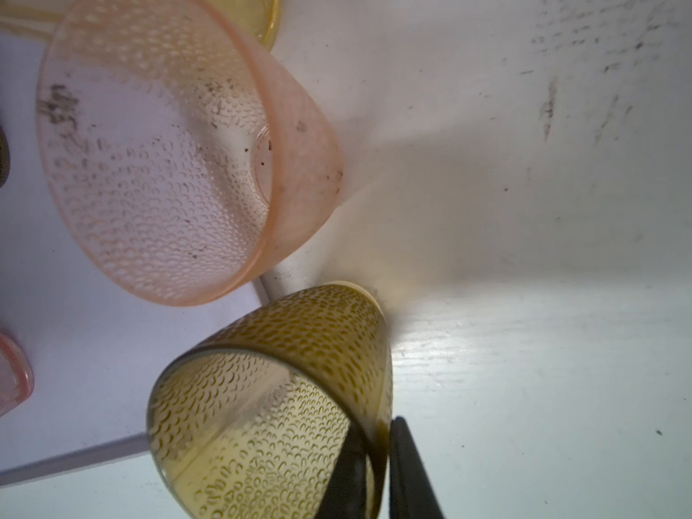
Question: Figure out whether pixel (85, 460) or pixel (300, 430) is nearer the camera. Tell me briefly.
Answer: Pixel (300, 430).

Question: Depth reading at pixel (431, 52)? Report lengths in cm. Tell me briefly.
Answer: Close to 11.9 centimetres.

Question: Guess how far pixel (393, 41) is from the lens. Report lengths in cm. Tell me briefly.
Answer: Pixel (393, 41) sits about 12.3 centimetres away.

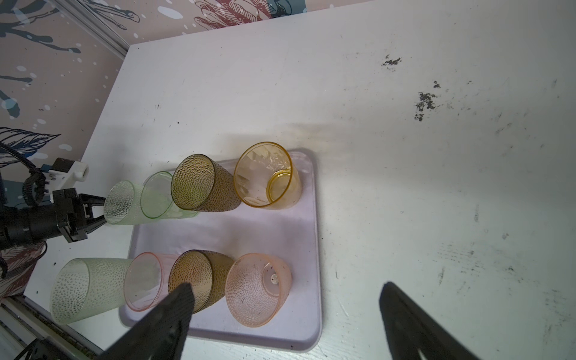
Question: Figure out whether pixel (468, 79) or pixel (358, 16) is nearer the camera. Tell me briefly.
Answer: Pixel (468, 79).

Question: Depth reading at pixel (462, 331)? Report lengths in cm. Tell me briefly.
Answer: Close to 22.9 centimetres.

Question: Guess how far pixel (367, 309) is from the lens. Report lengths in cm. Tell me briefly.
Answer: Pixel (367, 309) sits about 26.2 centimetres away.

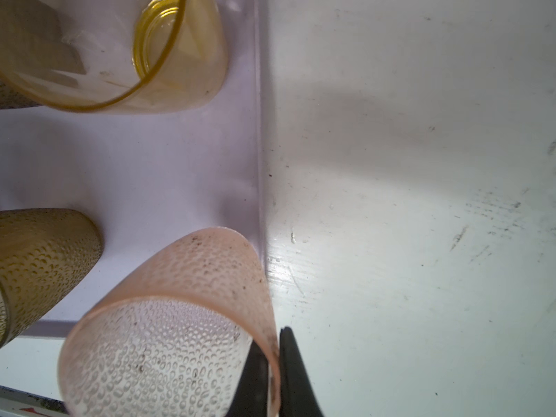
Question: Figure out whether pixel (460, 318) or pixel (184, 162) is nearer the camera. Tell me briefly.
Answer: Pixel (184, 162).

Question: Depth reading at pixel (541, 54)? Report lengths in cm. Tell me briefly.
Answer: Close to 14.7 centimetres.

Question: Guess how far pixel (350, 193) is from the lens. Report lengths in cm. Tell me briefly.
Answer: Pixel (350, 193) sits about 17.3 centimetres away.

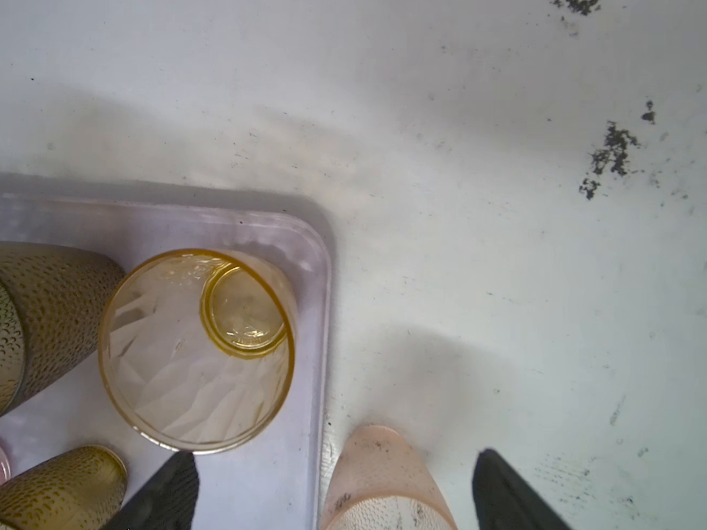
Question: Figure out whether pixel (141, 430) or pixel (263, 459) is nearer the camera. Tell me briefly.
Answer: Pixel (141, 430).

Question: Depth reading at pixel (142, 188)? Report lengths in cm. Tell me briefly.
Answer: Close to 23.0 centimetres.

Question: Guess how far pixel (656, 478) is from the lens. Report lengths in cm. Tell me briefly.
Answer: Pixel (656, 478) sits about 26.3 centimetres away.

